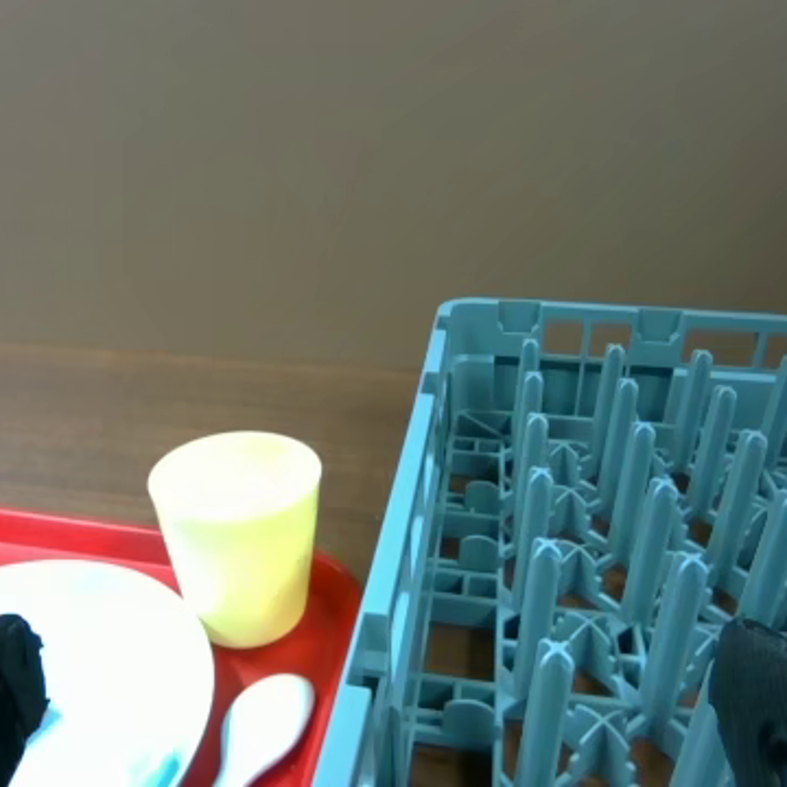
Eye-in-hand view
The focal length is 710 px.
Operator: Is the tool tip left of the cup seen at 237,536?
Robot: no
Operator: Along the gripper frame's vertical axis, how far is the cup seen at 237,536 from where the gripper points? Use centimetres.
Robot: down: 10.7 centimetres
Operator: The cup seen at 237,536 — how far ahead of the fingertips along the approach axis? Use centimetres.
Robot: 17.2 centimetres
